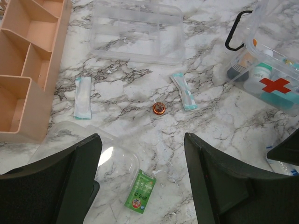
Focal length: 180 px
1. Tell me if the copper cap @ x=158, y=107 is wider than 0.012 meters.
Yes
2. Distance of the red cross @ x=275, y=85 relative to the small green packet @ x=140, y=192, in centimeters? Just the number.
34.1
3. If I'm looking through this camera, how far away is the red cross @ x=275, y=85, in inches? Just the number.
14.7
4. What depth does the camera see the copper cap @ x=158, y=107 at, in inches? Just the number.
14.5
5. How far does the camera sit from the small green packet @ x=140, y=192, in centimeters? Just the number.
30.1
